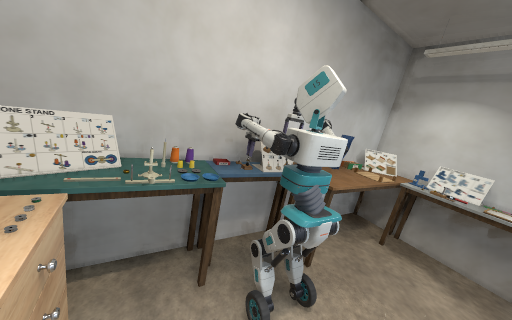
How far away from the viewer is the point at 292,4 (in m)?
1.492

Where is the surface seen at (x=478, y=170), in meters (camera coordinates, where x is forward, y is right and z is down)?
(2.005, 2.338, 0.110)

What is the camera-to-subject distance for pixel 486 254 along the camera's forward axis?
194.1 centimetres

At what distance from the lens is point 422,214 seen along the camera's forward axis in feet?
7.799

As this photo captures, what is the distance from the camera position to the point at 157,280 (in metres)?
1.325

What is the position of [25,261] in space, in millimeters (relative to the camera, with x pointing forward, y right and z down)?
(411, -496, 219)

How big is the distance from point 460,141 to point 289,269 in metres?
2.399

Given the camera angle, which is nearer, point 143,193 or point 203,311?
point 143,193

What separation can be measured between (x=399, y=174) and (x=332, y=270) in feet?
5.630

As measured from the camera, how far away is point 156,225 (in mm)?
1487

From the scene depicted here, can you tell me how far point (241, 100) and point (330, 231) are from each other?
3.689 ft

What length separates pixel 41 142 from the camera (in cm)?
85.6

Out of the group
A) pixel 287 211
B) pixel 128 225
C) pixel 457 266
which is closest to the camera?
pixel 287 211

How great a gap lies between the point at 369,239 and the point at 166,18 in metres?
2.968

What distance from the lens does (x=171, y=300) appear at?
3.986 ft

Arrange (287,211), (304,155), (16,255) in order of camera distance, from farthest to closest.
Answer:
(287,211) > (304,155) > (16,255)

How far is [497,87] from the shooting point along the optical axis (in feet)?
6.299

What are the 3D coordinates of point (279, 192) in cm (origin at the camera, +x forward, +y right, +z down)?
(197.7, 24.3, 33.7)

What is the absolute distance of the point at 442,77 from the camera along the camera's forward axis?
226.7 centimetres

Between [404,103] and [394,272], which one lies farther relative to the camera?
[404,103]

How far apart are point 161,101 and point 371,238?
277.2 cm

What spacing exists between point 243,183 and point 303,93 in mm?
1009

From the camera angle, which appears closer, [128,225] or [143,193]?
[143,193]
